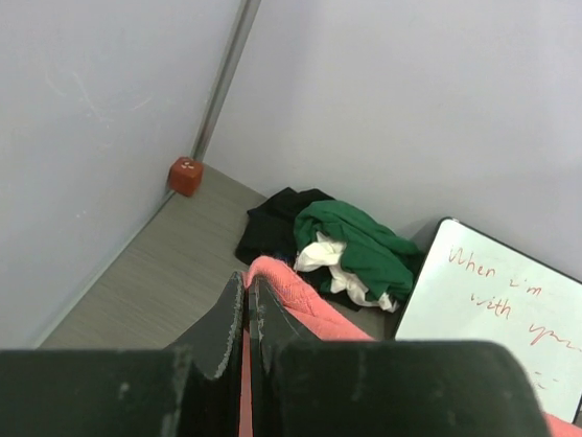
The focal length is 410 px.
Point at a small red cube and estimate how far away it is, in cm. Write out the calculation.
Location: (185, 180)
Endpoints: (178, 191), (192, 159)
Apparent span = sqrt((192 - 178)**2 + (191 - 159)**2) = 35 px
Physical span ~ 7.6 cm
Distance = focal length * physical span / apparent span = 410 * 7.6 / 35 = 89.0 cm
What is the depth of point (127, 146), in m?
0.58
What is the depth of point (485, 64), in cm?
68.2
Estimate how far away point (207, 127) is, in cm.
90.2
